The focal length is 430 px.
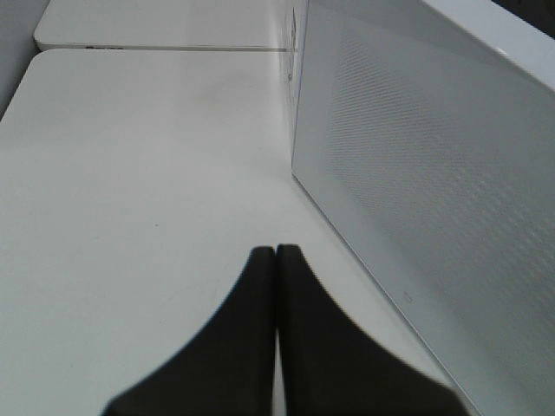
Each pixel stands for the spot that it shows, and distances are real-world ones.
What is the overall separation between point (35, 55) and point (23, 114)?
15.8 centimetres

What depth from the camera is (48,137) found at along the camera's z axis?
50.7 centimetres

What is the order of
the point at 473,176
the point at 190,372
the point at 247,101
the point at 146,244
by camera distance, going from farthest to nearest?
the point at 247,101
the point at 146,244
the point at 473,176
the point at 190,372

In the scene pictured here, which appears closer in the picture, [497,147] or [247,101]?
[497,147]

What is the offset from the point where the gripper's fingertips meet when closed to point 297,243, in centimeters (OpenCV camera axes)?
(2.1, 2.3, 30.3)

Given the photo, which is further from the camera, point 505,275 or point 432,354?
point 432,354

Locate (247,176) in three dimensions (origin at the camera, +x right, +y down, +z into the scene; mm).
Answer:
(-32, -14, 478)

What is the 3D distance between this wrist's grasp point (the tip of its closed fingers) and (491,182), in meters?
0.17

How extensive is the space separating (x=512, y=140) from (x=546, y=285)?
0.08m

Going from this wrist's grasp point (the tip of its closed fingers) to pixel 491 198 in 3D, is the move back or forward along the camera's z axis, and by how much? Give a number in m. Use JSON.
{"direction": "forward", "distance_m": 0.118}

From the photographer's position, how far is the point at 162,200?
45.4 centimetres

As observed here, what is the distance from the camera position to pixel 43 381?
33.7 centimetres

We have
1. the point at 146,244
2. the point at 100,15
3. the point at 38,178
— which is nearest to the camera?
the point at 146,244

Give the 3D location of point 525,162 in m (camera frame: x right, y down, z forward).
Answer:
(0.122, -0.013, 0.211)

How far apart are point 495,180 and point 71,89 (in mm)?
523

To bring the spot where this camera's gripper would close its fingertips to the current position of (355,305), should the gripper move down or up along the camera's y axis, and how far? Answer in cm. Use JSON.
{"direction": "down", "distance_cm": 7.3}

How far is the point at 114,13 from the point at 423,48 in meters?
0.59

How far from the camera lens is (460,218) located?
0.27 m

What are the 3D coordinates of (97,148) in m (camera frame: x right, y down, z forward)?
(-0.206, -0.047, 0.498)

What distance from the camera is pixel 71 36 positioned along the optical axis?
0.64 metres

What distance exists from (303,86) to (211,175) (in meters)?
0.16

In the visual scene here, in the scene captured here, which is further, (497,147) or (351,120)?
(351,120)

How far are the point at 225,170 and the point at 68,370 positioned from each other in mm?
241

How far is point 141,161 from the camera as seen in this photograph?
19.19 inches

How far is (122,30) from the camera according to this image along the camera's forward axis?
650 mm

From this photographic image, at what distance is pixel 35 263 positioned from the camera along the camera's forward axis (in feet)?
1.32

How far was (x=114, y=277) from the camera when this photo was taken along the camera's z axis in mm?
395
